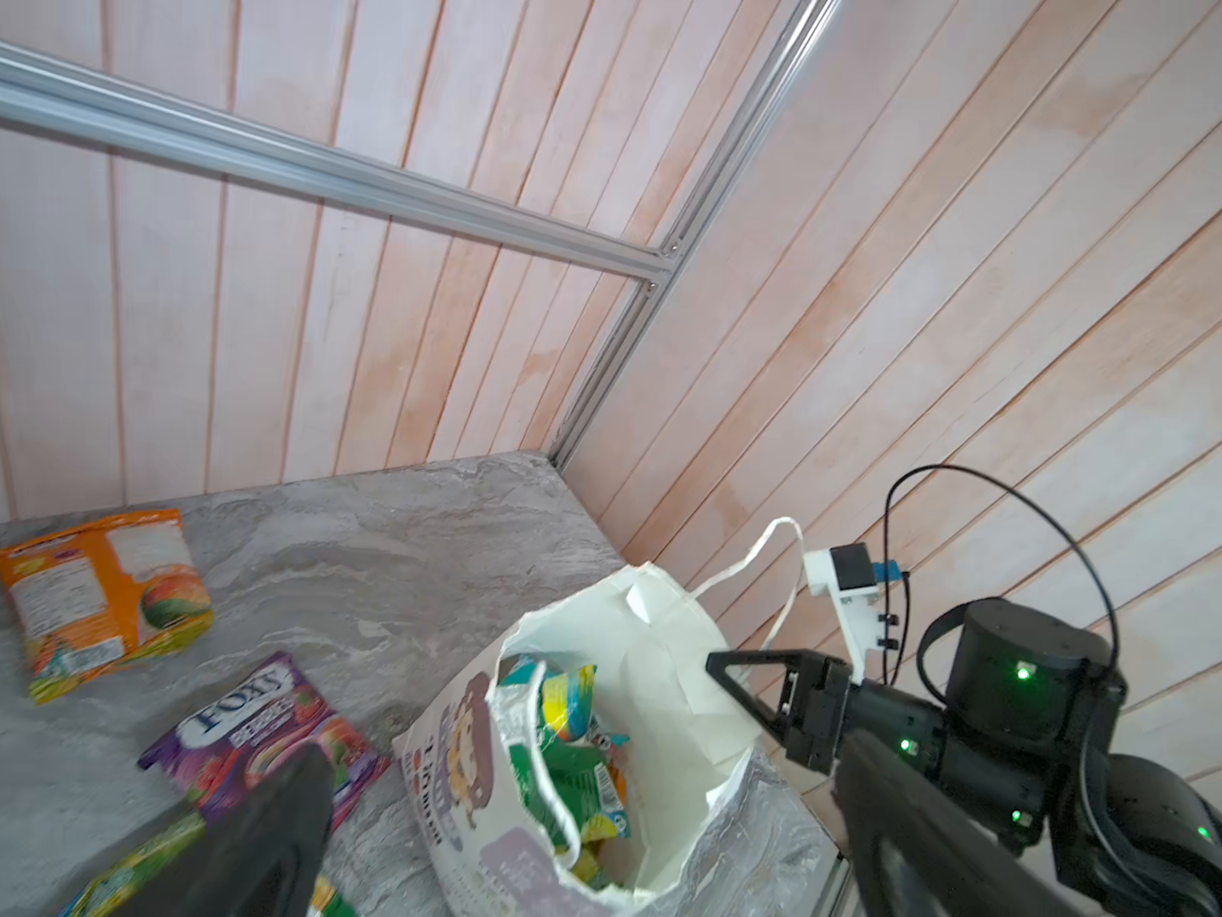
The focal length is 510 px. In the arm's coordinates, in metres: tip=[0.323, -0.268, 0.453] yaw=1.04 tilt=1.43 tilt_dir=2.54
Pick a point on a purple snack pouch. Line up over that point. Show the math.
Purple snack pouch: pixel (244, 733)
Going straight down, the gripper lands: below the image
Error right in the image ≈ -0.109 m
Error up in the image ≈ 0.167 m
Image right, in the arm's axes = (cos(yaw), sin(yaw)) = (cos(1.04), sin(1.04)) = (0.506, 0.862)
Image up, in the arm's axes = (-sin(yaw), cos(yaw)) = (-0.862, 0.506)
Move = error right × image right + error up × image up = -0.109 × (0.506, 0.862) + 0.167 × (-0.862, 0.506) = (-0.199, -0.009) m
New position = tip + move = (0.323, -0.268) + (-0.199, -0.009) = (0.124, -0.277) m
Length of the move = √((-0.199)² + (-0.009)²) = 0.199 m
Lined up to begin with (within 0.02 m)? 0.199 ≥ 0.02, so no
